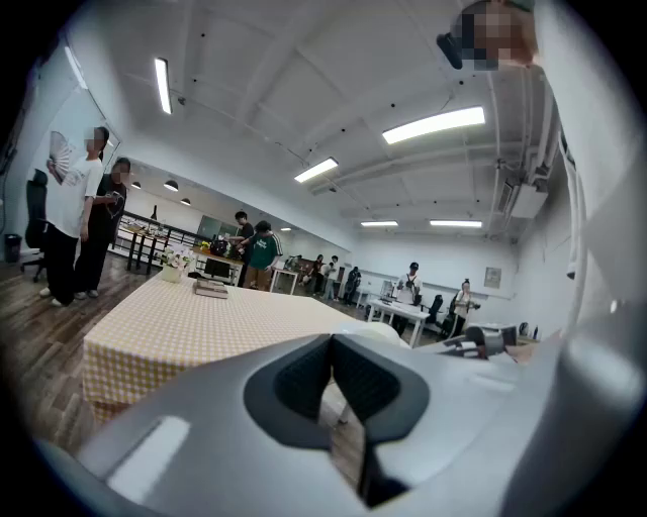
- Which is nearer in depth, the spot at pixel (302, 311) or the table @ (192, 324)?
= table @ (192, 324)
- Which is nearer in depth, the spot at pixel (202, 199) or the spot at pixel (320, 150)?
= spot at pixel (320, 150)
- Which is nearer in depth, the spot at pixel (197, 231) or the spot at pixel (419, 176)?
= spot at pixel (419, 176)
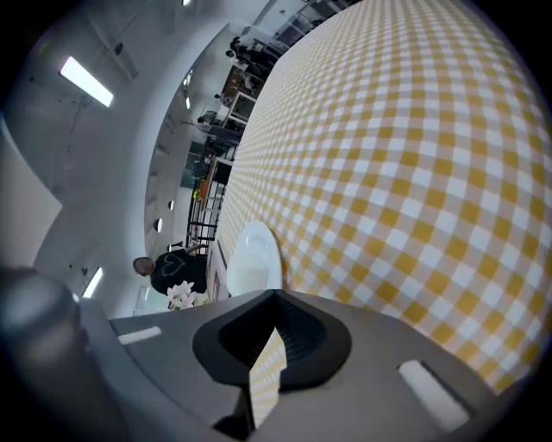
- Which is nearer in depth, the spot at pixel (340, 217) or the spot at pixel (265, 197)?
= spot at pixel (340, 217)
- Which is nearer in depth, the spot at pixel (288, 148) or the spot at pixel (217, 124)?
= spot at pixel (288, 148)
- Which is nearer in depth, the spot at pixel (330, 272) or the spot at pixel (171, 151)?
= spot at pixel (330, 272)
